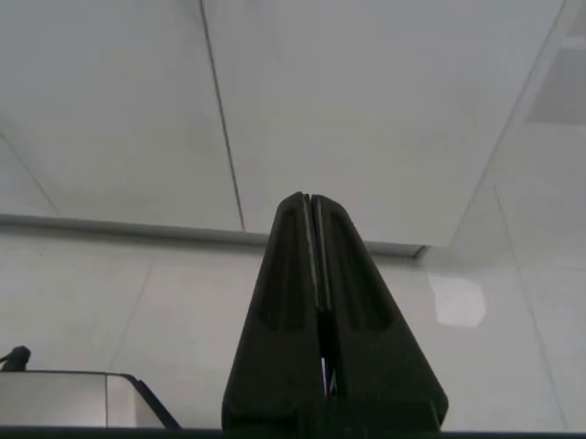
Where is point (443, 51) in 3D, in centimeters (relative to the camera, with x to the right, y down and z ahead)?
(18.7, -20.9, 50.1)

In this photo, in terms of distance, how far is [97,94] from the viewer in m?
0.58

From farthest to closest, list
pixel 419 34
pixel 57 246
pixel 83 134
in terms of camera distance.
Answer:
1. pixel 57 246
2. pixel 83 134
3. pixel 419 34

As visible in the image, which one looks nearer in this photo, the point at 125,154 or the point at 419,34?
the point at 419,34

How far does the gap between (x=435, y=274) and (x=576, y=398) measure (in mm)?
307

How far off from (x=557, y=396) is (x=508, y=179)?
0.54m

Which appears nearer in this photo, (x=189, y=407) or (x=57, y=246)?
(x=189, y=407)

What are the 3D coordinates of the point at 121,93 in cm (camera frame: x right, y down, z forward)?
(-25.3, -18.5, 57.6)

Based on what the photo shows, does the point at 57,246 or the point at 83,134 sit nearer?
the point at 83,134

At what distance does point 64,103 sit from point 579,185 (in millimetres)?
1154

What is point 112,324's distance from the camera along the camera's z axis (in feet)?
2.50

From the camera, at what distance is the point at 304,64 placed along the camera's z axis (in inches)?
20.70

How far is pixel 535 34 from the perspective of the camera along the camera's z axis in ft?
1.55

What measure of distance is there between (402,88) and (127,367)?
0.66 m

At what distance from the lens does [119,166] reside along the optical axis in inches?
27.23

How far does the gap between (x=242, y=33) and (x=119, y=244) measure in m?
0.59

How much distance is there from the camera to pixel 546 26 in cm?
46.3

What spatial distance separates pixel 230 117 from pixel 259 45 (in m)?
0.13

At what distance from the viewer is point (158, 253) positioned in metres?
0.87

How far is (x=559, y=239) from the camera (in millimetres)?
911

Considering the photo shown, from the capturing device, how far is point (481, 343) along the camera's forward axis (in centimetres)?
74.8

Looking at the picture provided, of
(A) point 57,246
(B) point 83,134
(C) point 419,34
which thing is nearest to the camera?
(C) point 419,34

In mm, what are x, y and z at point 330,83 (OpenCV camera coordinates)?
(50, -185, 546)
